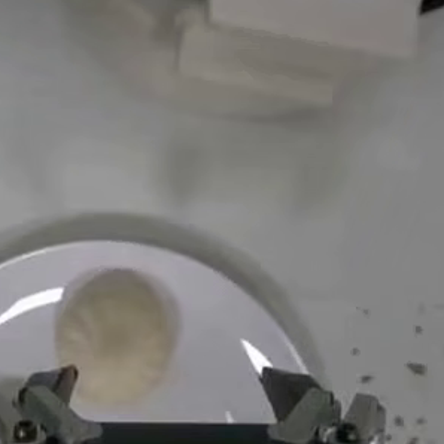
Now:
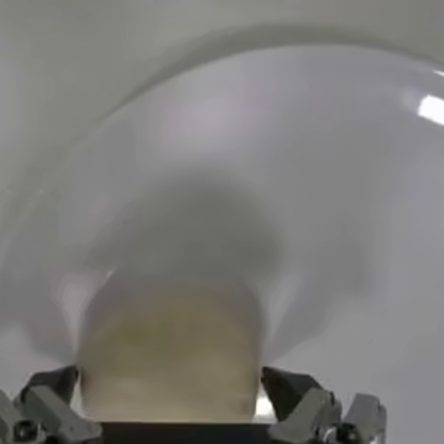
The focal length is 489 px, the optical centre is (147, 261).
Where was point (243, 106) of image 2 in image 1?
[65, 269]
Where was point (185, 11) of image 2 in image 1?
[33, 195]
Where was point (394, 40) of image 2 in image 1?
[178, 223]
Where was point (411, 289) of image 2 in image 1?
[184, 398]
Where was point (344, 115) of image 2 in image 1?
[136, 277]
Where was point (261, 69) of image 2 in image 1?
[78, 245]
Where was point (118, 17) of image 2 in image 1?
out of view
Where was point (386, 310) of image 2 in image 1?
[166, 413]
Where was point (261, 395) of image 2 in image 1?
out of view
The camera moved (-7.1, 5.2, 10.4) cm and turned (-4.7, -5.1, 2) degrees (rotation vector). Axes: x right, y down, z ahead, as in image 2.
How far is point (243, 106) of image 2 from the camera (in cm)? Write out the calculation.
In image 1: (65, 269)
Lens distortion: small
Corrected for the turn = (65, 269) rotated by (4.7, 5.1, -2) degrees = (109, 231)
Disparity in x = 109 - 243 = -134 px
Pixels from centre = 109 - 147 = -38 px
Depth = (focal length * move right - pixels from centre * move ahead) / disparity = (489 * (-7.1) - (-38) * 10.4) / (-134) = (-3471.9 - (-395.2)) / (-134) = -3076.7 / (-134) = 23.0 cm
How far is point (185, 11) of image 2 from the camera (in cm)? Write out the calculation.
In image 1: (33, 195)
Lens distortion: small
Corrected for the turn = (33, 195) rotated by (4.7, 5.1, -2) degrees = (74, 158)
Disparity in y = 158 - 11 = 147 px
Pixels from centre = 158 - 261 = -103 px
Depth = (focal length * move down - pixels from centre * move ahead) / disparity = (489 * 5.2 - (-103) * 10.4) / 147 = (2542.8 - (-1071.2)) / 147 = 3614 / 147 = 24.6 cm
